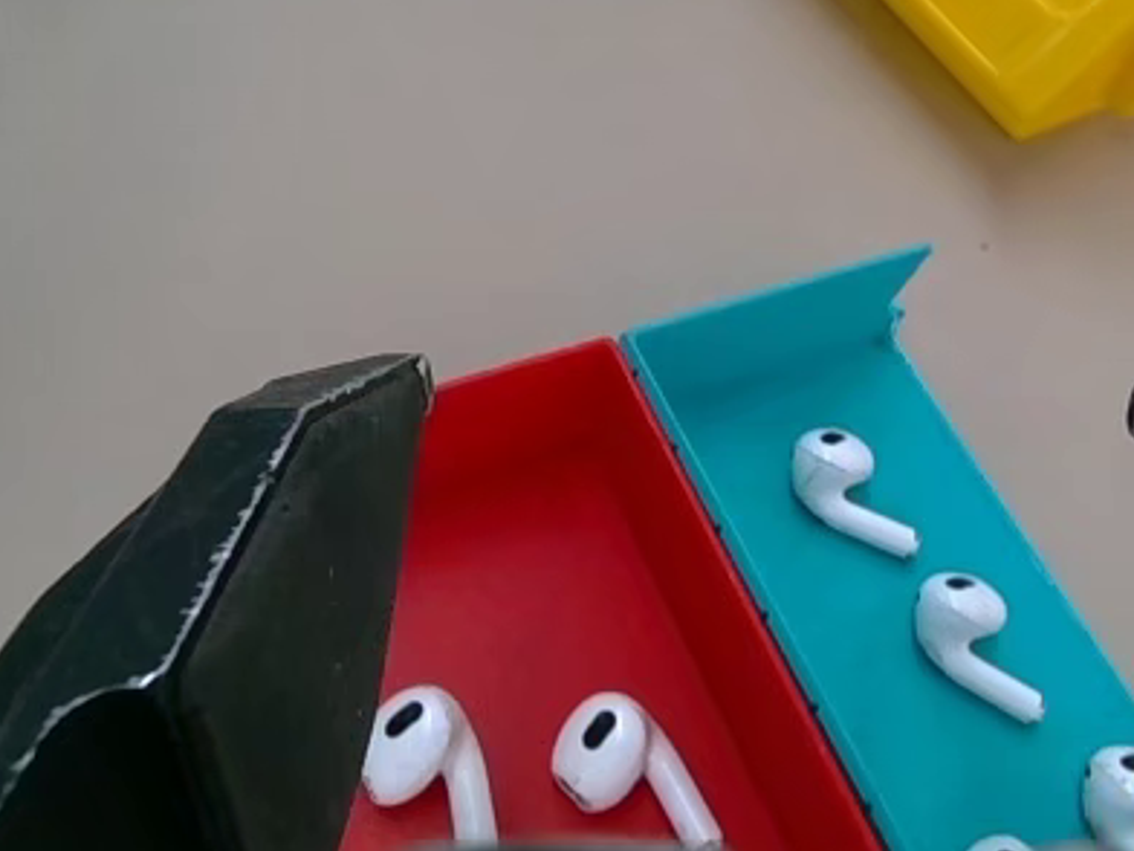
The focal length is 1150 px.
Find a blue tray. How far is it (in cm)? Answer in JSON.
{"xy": [756, 371], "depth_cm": 23.1}
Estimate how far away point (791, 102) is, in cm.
29.2
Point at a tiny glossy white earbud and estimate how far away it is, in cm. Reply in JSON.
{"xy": [961, 612], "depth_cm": 20.5}
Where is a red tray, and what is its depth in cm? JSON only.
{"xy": [568, 574], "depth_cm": 20.2}
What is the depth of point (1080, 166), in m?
0.30
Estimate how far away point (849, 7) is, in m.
0.32
